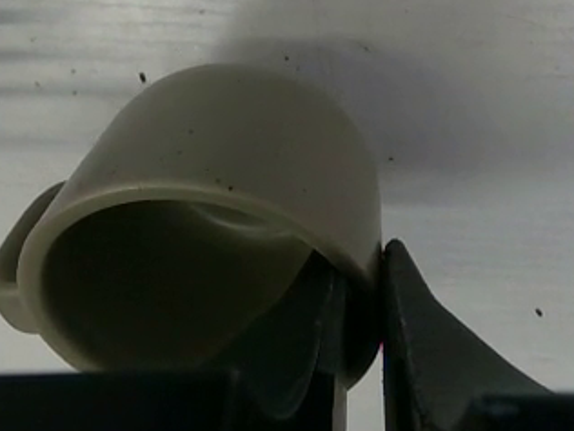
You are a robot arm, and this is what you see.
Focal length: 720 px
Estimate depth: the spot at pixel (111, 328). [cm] About 15.3 cm.
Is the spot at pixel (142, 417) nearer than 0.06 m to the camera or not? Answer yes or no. Yes.
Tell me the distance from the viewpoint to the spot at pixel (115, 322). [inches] The depth is 6.0 in.
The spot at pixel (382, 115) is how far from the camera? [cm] The depth is 17.8 cm.
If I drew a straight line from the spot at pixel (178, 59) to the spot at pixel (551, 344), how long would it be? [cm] About 13.2 cm apart.
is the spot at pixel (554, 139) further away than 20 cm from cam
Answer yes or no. No.
